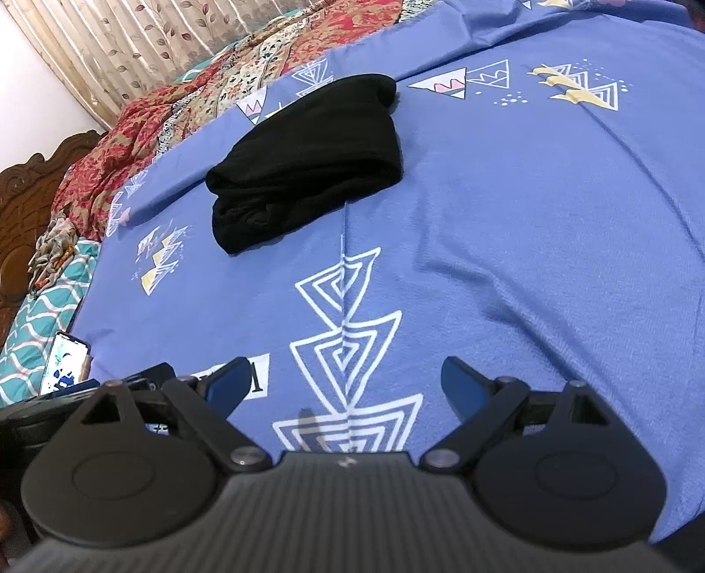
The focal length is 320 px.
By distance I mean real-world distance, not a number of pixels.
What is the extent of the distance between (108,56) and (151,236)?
909mm

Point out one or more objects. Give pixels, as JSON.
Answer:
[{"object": "carved wooden headboard", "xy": [26, 185]}]

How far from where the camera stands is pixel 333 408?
0.612 feet

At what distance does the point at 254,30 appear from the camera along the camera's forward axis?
791 mm

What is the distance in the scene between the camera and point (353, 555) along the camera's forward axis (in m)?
0.03

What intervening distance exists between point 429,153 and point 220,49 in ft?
3.29

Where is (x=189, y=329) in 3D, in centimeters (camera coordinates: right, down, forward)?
(-15.3, 4.8, 29.6)

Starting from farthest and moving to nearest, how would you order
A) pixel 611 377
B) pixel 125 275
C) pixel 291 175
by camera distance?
pixel 125 275 > pixel 291 175 > pixel 611 377

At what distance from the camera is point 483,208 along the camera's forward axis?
0.668 ft

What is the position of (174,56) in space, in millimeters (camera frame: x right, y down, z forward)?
(-587, -784, 814)

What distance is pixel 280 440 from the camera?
0.19 meters

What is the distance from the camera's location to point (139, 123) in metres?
0.73

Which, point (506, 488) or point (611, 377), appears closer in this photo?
point (506, 488)

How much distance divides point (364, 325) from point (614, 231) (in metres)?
0.17

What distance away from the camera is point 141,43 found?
74.2 centimetres

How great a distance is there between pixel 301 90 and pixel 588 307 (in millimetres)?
487

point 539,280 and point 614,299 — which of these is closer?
point 614,299

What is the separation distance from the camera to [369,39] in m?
0.39
